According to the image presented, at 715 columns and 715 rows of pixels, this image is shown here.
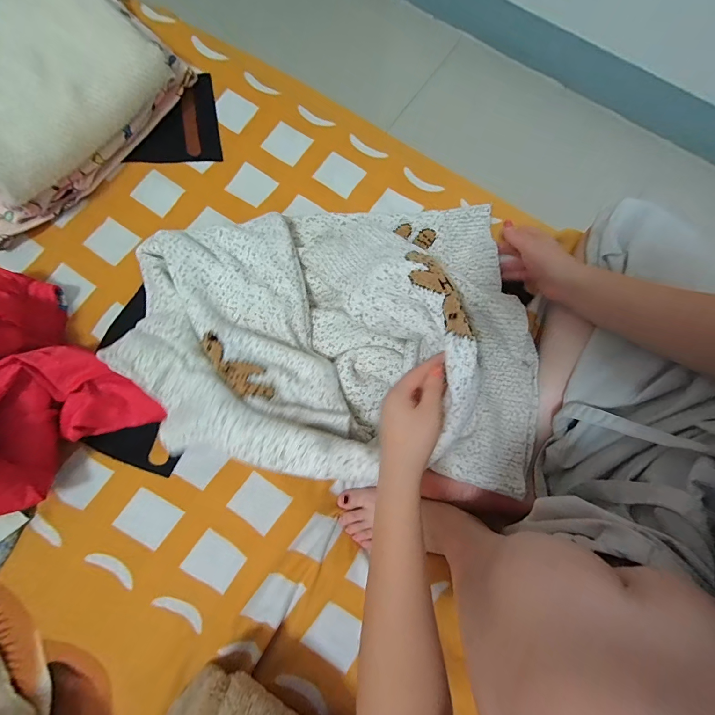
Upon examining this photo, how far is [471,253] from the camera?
1.714ft

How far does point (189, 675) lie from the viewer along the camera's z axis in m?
0.420

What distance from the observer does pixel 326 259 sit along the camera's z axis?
1.559 ft

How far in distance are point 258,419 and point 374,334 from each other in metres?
0.177

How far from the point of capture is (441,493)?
48.1cm

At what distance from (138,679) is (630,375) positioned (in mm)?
682

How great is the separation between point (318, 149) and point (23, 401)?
543mm

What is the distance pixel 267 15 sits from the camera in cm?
177.3

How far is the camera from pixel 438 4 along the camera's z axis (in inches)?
45.56

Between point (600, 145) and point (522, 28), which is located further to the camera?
point (600, 145)

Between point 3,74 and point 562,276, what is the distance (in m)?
0.751

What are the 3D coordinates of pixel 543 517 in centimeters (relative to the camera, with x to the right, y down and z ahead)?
(18.5, 16.0, 35.1)

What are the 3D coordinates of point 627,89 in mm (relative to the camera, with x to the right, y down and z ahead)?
(849, -845, 1108)

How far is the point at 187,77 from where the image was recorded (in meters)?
0.575

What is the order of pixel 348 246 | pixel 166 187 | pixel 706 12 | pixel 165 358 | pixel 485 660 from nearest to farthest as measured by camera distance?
pixel 485 660 < pixel 165 358 < pixel 348 246 < pixel 166 187 < pixel 706 12

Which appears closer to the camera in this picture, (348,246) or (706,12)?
(348,246)

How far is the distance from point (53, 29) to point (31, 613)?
753mm

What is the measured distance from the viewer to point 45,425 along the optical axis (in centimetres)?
43.8

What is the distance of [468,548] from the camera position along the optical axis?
34.2 cm

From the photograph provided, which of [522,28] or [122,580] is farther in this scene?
[522,28]

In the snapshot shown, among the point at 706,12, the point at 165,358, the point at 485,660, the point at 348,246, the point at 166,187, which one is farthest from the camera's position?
the point at 706,12

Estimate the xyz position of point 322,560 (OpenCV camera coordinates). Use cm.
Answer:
(-4.6, 26.6, 46.2)

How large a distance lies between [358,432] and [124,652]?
386mm
